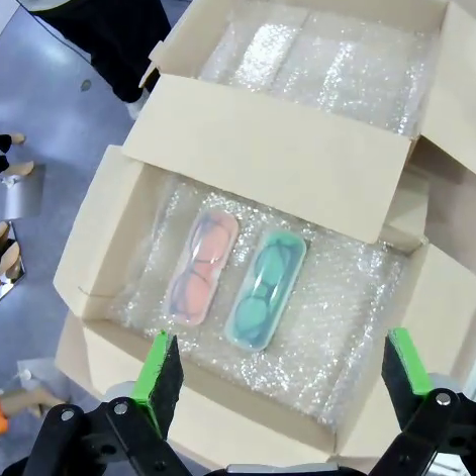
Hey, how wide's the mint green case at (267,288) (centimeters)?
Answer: ~6.5 cm
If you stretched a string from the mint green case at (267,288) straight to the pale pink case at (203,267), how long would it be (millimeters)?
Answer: ~101 mm
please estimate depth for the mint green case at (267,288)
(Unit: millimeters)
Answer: ~464 mm
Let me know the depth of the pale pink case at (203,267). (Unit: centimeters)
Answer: ~50.6 cm
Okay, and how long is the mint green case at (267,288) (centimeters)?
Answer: ~16.5 cm
